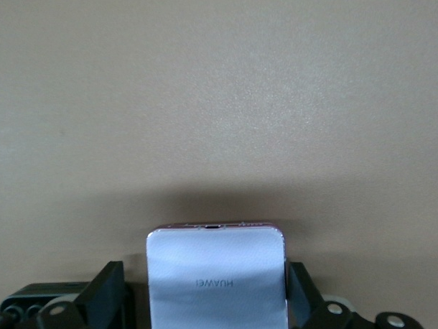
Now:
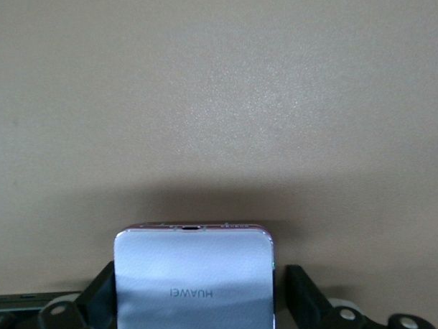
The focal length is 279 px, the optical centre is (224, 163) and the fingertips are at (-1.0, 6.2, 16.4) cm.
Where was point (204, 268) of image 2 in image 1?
[225, 261]
